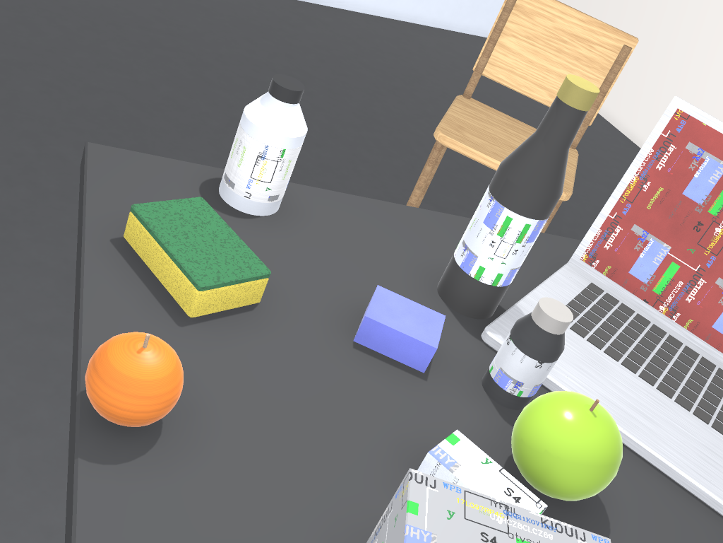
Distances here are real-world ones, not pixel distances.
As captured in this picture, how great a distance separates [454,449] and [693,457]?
0.254 metres

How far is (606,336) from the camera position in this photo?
831 millimetres

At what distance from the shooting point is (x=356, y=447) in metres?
0.604

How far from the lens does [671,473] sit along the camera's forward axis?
27.73 inches

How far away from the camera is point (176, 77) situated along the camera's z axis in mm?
3221

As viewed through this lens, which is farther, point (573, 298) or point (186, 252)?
point (573, 298)

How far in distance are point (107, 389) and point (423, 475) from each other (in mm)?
195

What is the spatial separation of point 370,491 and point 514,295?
343mm

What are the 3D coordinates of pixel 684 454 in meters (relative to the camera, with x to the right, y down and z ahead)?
(0.273, 0.155, 0.720)

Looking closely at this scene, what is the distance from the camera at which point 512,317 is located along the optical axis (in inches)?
31.44

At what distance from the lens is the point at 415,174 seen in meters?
3.301

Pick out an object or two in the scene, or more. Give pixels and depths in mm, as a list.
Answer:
- block (400,329): 689 mm

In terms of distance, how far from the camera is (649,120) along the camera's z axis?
14.921 feet

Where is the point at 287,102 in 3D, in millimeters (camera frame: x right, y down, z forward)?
(-65, -149, 753)

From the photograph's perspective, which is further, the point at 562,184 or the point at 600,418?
the point at 562,184

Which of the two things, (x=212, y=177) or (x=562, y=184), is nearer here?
(x=562, y=184)

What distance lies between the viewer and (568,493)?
1.978 ft

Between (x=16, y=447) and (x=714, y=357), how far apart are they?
131.4cm
